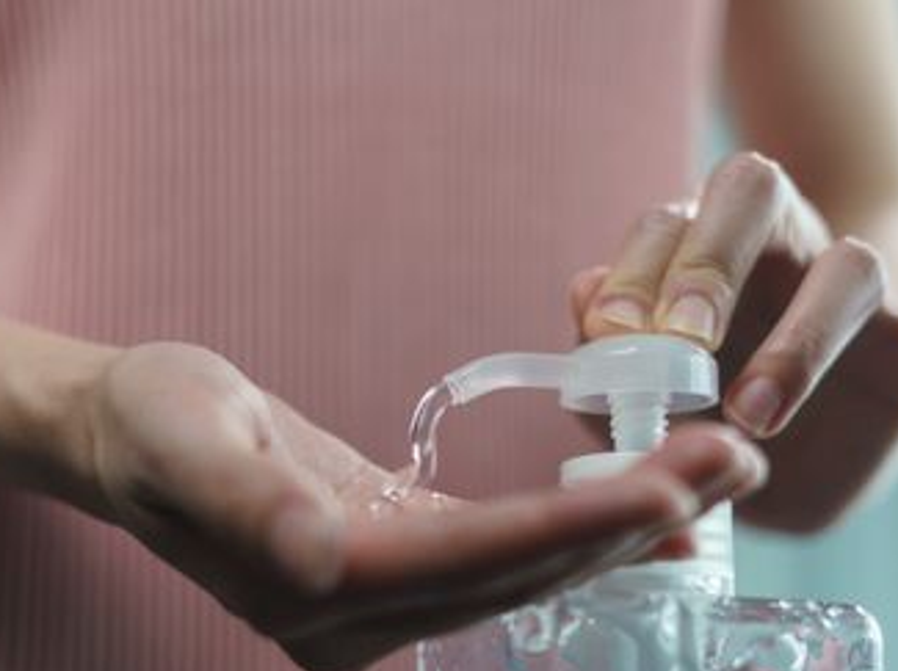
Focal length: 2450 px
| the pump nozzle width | 3.4 centimetres |
